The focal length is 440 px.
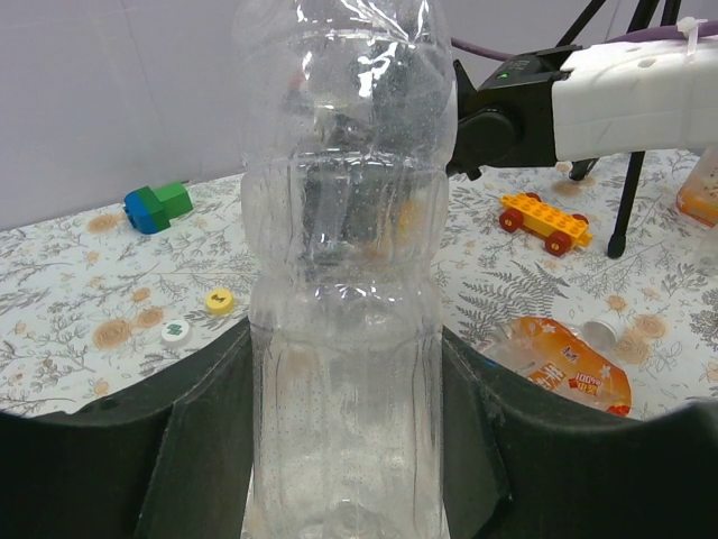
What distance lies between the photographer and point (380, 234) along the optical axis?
0.339ft

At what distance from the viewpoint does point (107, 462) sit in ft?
0.168

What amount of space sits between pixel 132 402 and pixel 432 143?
0.088m

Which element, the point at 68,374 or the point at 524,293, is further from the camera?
the point at 524,293

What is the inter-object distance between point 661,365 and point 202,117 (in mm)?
622

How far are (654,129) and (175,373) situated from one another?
0.915 ft

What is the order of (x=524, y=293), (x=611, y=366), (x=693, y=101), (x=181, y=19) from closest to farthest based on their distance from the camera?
(x=693, y=101) → (x=611, y=366) → (x=524, y=293) → (x=181, y=19)

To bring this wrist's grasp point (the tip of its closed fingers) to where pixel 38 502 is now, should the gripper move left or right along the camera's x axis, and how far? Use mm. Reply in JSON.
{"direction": "left", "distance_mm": 31}

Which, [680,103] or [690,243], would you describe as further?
[690,243]

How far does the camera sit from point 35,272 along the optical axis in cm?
53.6

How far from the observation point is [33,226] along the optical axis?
23.61 inches

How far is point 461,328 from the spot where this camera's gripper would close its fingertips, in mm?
336

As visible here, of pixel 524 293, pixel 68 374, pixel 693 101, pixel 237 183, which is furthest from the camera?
pixel 237 183

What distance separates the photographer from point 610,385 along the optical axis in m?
0.352

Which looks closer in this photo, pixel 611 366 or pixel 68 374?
pixel 611 366

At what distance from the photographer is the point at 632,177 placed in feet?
1.599

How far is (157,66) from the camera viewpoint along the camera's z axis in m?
0.547

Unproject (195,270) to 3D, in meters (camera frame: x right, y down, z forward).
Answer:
(-0.187, -0.004, 0.531)

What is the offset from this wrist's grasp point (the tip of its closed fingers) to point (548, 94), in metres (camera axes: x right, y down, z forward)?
(0.119, -0.124, 0.110)

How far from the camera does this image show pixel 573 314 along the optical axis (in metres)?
0.469

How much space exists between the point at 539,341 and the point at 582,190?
33.3 cm

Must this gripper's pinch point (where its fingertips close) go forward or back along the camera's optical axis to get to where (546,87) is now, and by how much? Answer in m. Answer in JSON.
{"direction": "forward", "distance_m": 0.108}

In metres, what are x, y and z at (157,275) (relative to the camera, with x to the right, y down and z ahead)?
(-0.231, 0.002, 0.527)

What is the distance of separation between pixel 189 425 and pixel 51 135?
2.033ft

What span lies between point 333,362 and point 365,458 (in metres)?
0.025

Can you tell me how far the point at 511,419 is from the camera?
6.8 centimetres

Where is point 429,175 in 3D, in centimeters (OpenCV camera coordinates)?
(2.0, -2.4, 11.0)
